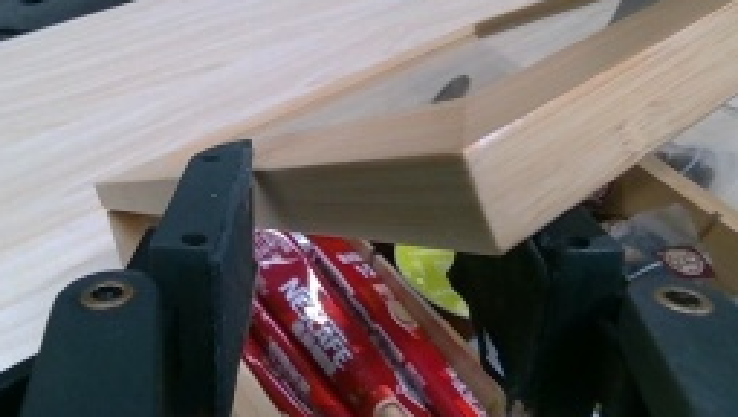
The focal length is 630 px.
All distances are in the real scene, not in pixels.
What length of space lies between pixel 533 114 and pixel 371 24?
44.4 centimetres

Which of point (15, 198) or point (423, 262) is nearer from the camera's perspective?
point (423, 262)

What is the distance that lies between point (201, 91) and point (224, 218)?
36.6 cm

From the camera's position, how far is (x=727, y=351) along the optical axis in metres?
0.07

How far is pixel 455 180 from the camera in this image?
2.93 inches

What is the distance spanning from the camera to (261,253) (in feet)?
0.80

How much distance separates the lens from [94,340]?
0.202ft

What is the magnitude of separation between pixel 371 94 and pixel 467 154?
232mm

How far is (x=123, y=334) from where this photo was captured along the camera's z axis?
0.206ft

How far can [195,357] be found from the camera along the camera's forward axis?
77mm

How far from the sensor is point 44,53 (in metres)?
0.43

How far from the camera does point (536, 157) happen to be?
7.8 cm

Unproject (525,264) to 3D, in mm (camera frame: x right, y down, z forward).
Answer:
(19, 7, 82)

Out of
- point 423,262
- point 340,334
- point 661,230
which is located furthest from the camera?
point 661,230

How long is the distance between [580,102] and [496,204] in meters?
0.02

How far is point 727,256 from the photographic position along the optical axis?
11.50 inches

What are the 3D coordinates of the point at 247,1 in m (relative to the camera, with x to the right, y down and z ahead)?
(-0.102, -0.173, 0.507)

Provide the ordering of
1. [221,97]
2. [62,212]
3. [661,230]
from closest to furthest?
[661,230] < [62,212] < [221,97]

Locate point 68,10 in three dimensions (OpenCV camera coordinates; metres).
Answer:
(-0.798, -0.525, 1.562)

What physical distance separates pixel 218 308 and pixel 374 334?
16.3 cm

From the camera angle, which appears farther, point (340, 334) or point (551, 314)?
point (340, 334)

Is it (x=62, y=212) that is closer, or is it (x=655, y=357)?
(x=655, y=357)
